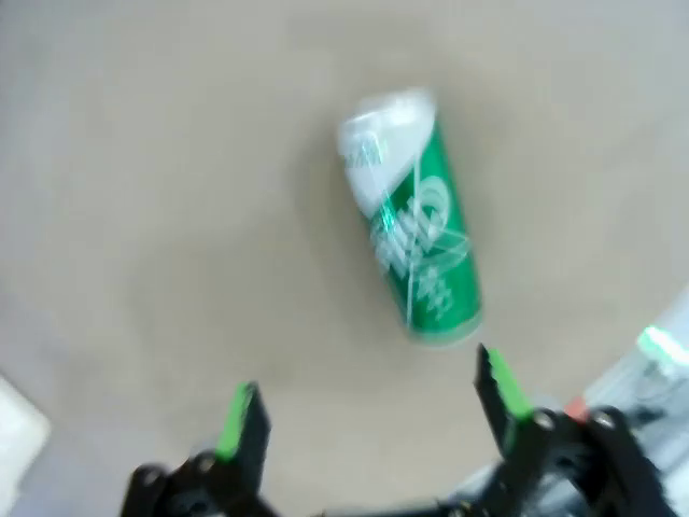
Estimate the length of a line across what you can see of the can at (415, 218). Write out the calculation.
True span ~ 5.0 cm
Opposite edges: (369, 230), (460, 207)
Apparent span = sqrt((460 - 369)**2 + (230 - 207)**2) = 94 px
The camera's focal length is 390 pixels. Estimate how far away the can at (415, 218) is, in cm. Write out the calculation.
Depth = focal length * true span / apparent span = 390 * 5.0 / 94 = 20.7 cm
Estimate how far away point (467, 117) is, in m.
0.22
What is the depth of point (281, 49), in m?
0.19
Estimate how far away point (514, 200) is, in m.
0.24
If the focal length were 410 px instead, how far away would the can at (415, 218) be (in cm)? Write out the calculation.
Depth = focal length * true span / apparent span = 410 * 5.0 / 94 = 21.8 cm
